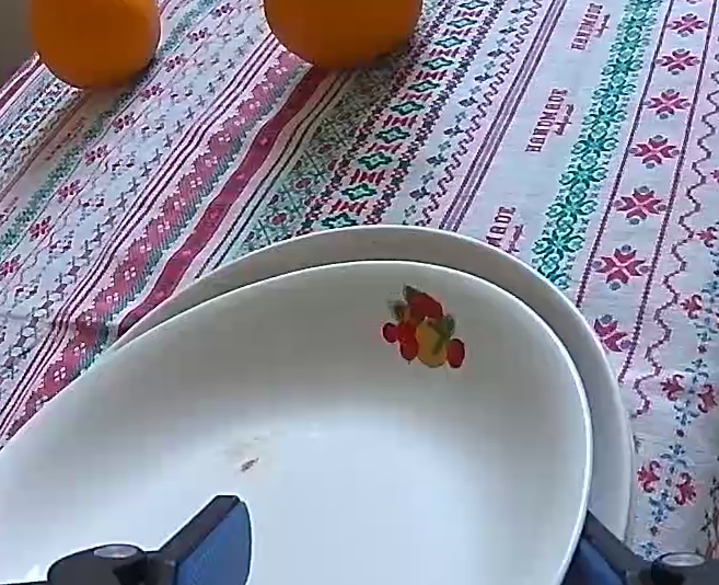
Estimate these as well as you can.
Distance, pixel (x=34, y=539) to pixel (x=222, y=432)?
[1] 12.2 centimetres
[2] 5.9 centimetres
2
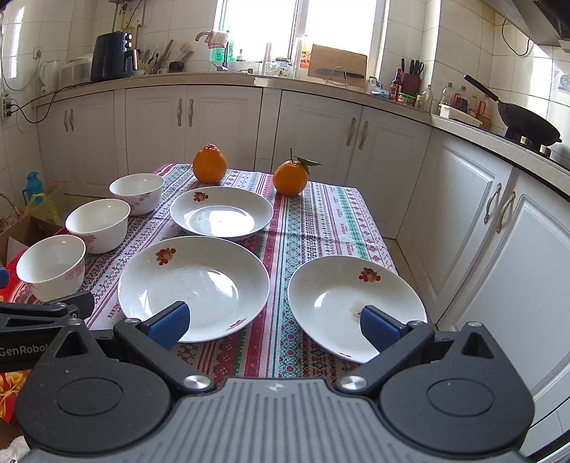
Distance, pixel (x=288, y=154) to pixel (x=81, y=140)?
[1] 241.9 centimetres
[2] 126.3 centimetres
2
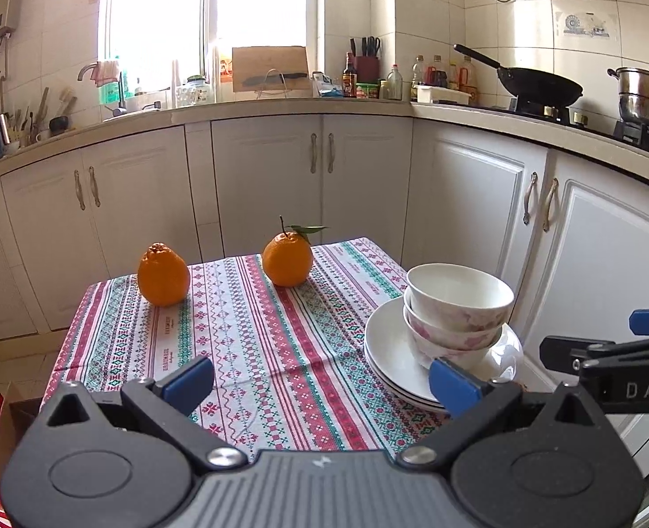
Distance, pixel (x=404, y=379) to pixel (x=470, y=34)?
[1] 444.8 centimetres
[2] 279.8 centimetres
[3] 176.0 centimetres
3
